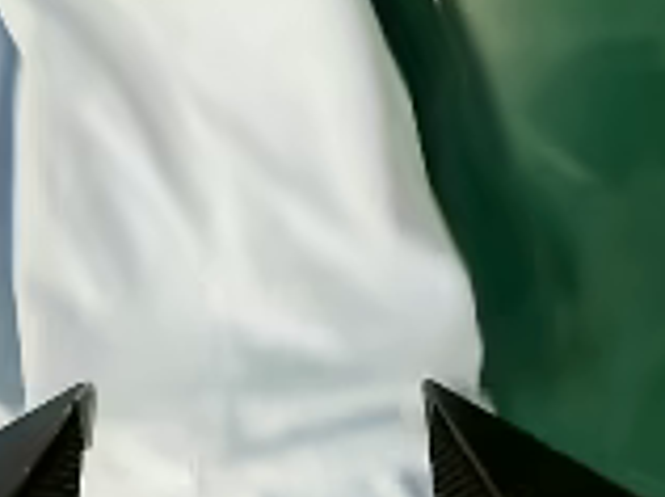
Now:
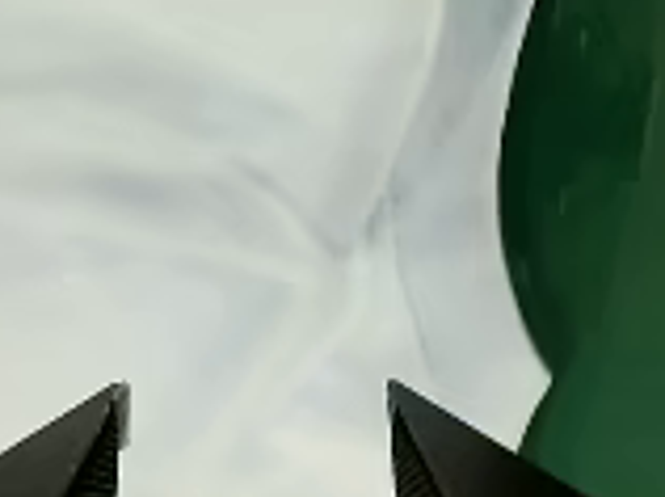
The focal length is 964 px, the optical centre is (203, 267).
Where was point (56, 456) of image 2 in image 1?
on the gripper
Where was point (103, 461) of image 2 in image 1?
on the gripper
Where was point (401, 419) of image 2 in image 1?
on the gripper
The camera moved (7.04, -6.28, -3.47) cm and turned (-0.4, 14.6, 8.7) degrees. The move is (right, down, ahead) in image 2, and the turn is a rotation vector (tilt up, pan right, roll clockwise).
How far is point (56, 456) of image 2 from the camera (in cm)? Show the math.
Same point in image 1: it moves with the camera, so can't triangulate
Depth by eye ≈ 13.5 cm
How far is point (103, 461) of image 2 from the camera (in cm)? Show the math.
Same point in image 1: it moves with the camera, so can't triangulate
Depth by eye ≈ 14.9 cm
